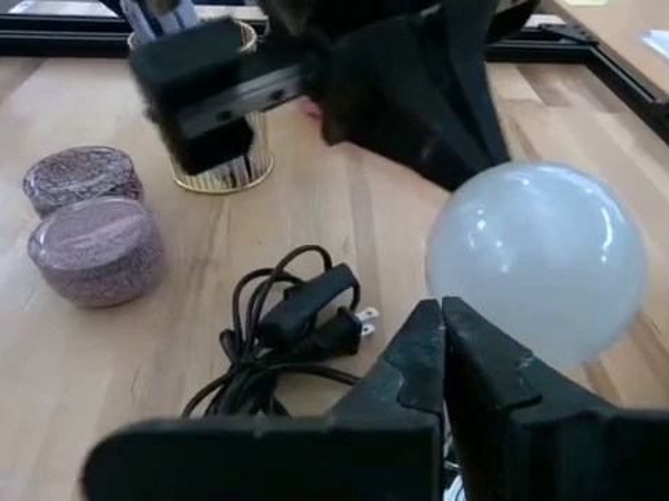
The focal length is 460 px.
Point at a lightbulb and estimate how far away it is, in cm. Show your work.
Position in the image: (538, 251)
Opposite edges: (449, 199), (636, 310)
Span in the image = sqrt((636 - 449)**2 + (310 - 199)**2) = 217 px
Physical span ~ 5.9 cm
Depth = focal length * physical span / span in the image = 460 * 5.9 / 217 = 12.5 cm
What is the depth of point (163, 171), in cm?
35.0
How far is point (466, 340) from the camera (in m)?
0.082
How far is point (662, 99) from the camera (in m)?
0.463
